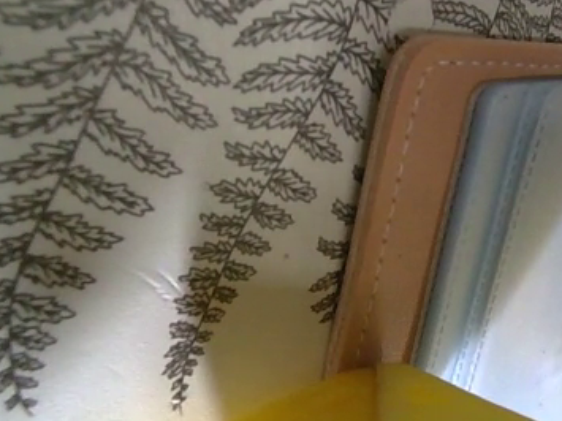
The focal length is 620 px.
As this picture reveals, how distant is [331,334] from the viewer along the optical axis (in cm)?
8.8

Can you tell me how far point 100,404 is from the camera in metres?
0.07

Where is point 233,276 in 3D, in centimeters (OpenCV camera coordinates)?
(-0.5, 0.8, 7.4)

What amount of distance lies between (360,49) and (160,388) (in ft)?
0.15

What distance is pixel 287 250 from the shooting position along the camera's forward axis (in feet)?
0.25

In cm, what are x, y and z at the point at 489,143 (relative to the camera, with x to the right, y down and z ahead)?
(2.9, -0.9, 8.3)

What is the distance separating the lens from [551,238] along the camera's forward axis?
103 mm

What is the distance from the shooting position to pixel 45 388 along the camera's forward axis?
66 mm

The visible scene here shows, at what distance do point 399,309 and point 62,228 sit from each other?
49mm

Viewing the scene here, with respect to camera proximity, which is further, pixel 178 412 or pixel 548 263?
pixel 548 263

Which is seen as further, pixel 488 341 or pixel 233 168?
pixel 488 341

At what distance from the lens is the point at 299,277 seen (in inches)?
3.18

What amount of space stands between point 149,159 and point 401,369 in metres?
0.05

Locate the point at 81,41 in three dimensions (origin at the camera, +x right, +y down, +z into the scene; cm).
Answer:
(-1.7, -1.4, 5.4)

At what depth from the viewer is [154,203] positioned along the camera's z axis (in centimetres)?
6.4

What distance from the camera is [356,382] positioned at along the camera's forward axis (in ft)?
0.28

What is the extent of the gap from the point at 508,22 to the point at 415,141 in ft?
0.08

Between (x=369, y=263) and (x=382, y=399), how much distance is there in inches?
0.68

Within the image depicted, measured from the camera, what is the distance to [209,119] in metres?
0.06
